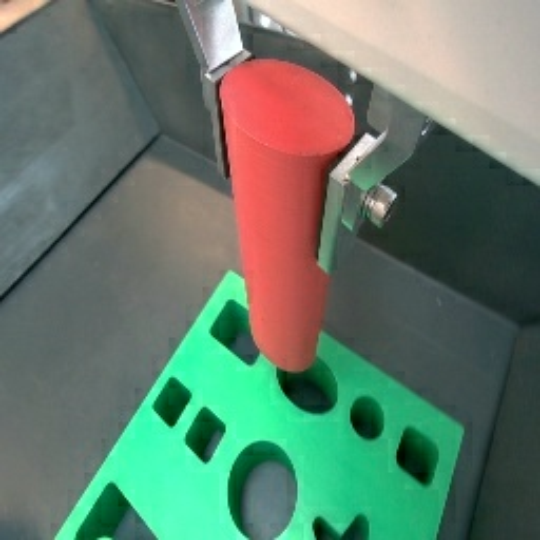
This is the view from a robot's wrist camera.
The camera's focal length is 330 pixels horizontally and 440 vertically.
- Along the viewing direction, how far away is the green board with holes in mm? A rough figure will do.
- The camera is 246 millimetres from the green board with holes.
